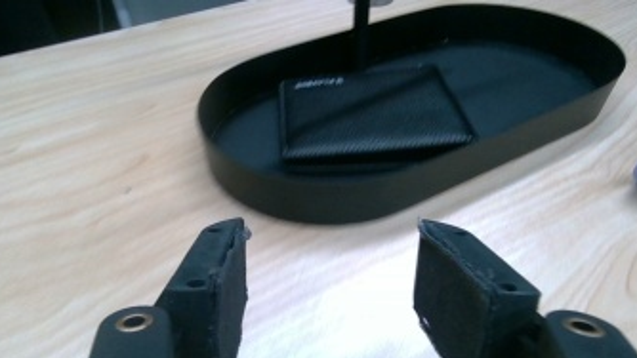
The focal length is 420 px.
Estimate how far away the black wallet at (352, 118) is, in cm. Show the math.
Actual size ≈ 10.9 cm
Edge pixels: (280, 125), (460, 109)
Size in the image = √((460 - 280)² + (125 - 109)²) = 181 px
Depth = focal length × actual size / size in the image = 420 × 10.9 / 181 = 25.3 cm
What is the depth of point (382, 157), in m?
0.230
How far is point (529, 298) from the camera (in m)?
0.071
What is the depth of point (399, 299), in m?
0.184
